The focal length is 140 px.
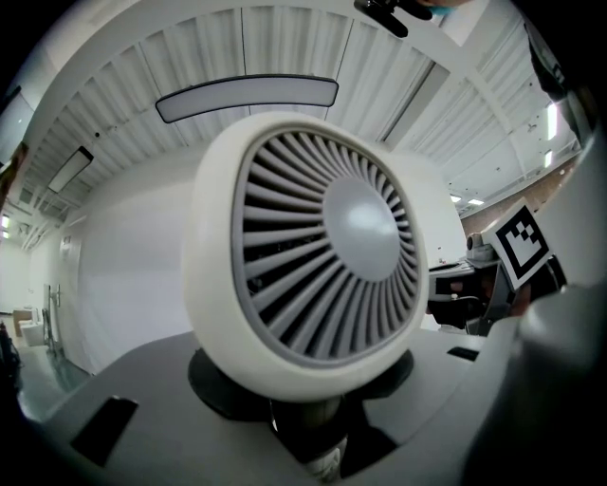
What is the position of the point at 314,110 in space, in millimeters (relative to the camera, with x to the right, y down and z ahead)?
(100, -1155, 983)

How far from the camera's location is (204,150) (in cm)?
101.6

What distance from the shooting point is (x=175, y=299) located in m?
0.72

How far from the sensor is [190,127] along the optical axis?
2.881ft

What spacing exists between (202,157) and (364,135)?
1629 millimetres

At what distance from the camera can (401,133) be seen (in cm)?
109.5

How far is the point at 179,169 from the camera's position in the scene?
0.94 metres

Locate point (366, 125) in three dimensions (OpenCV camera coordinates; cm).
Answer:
(65.1, -120.1, 115.3)

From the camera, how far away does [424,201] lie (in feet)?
3.98

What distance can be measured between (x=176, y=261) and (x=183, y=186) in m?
0.60

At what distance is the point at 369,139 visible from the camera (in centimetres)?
131.7

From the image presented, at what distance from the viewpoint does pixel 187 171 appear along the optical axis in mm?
948

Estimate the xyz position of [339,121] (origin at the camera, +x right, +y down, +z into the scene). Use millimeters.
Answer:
(344, -1162, 1100)

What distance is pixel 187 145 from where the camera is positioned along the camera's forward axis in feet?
3.34
